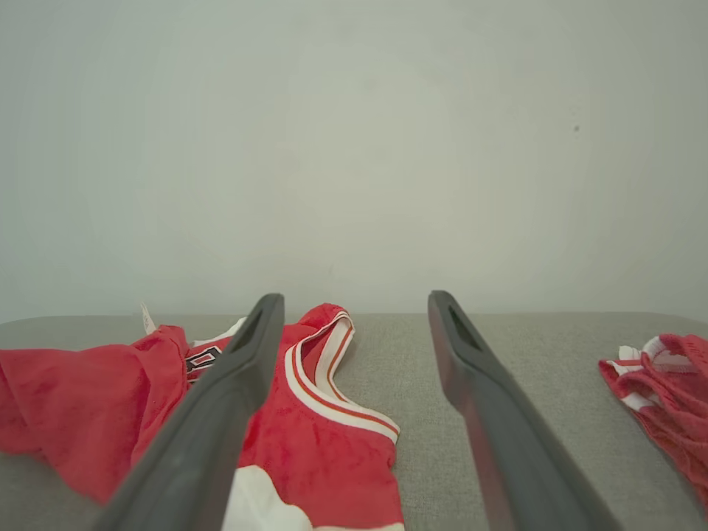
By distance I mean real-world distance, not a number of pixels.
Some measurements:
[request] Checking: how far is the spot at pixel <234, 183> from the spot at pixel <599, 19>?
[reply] 22.2 in.
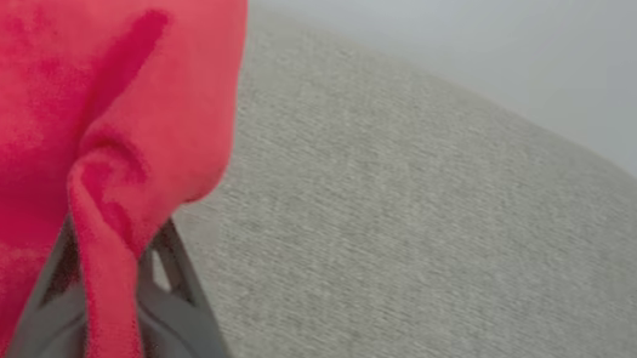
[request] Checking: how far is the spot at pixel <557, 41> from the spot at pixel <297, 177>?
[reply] 11.6 in.
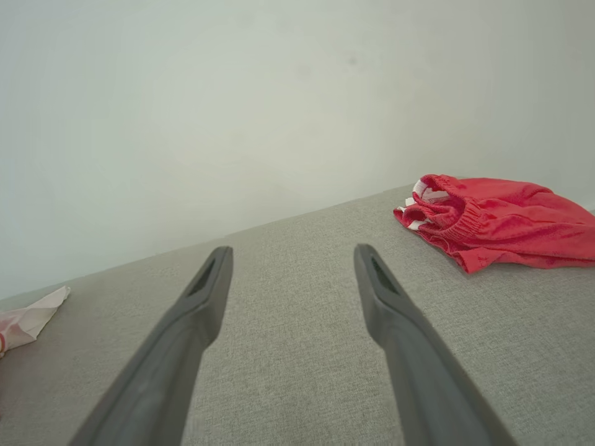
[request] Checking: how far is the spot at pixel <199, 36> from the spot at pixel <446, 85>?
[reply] 18.5 in.
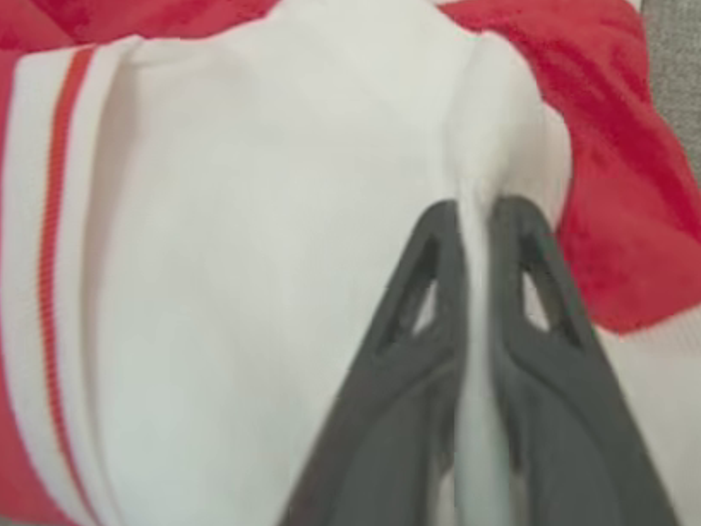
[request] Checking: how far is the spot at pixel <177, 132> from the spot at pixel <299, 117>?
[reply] 0.8 in.
